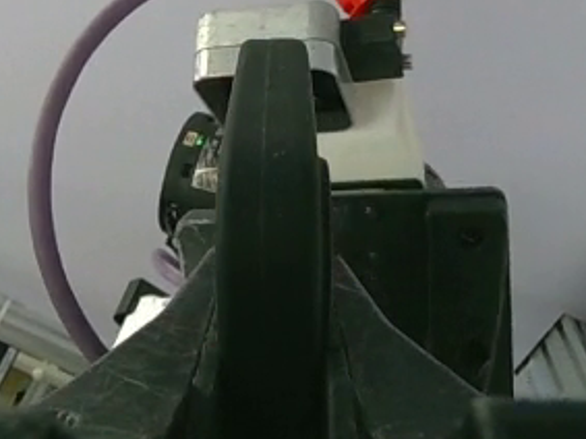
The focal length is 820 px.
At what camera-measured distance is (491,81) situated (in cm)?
76.7

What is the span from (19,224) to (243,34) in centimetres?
67.4

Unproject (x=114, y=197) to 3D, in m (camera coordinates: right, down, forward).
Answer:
(-0.180, -0.023, 0.825)

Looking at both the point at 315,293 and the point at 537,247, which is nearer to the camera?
the point at 315,293

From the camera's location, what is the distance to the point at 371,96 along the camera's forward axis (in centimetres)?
25.4

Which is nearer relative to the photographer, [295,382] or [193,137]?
[295,382]

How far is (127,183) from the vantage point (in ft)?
2.680

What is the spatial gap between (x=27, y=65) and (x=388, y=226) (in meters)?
0.615

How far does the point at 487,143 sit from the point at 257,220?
2.377 feet

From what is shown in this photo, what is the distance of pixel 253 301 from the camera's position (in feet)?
0.330

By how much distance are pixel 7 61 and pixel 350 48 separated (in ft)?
1.997

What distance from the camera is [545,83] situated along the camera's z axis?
0.767m

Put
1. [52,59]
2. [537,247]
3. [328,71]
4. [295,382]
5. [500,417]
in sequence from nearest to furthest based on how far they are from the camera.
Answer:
[500,417] → [295,382] → [328,71] → [52,59] → [537,247]

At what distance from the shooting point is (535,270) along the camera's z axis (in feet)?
2.820

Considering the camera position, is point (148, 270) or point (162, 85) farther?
point (148, 270)

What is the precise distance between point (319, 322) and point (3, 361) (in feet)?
3.289

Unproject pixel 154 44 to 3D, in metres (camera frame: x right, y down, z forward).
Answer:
(-0.129, -0.163, 0.750)

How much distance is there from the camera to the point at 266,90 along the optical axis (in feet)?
0.398

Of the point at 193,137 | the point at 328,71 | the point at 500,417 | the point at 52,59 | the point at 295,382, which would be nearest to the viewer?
the point at 500,417

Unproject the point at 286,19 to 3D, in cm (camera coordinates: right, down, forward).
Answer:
(-0.2, -5.8, 23.5)

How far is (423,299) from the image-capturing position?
241 mm

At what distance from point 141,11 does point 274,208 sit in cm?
67.5

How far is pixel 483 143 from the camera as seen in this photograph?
79.7 centimetres
